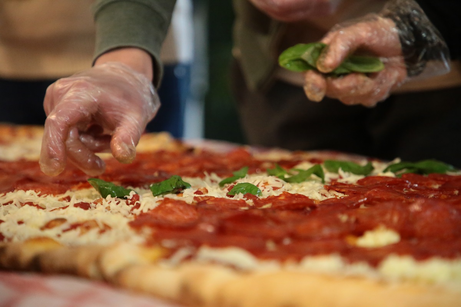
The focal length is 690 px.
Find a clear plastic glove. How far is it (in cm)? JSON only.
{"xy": [96, 117], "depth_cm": 69.2}
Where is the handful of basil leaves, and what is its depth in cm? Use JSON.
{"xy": [312, 53], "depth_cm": 75.3}
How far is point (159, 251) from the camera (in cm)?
52.0
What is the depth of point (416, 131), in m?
1.056
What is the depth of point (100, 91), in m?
0.680
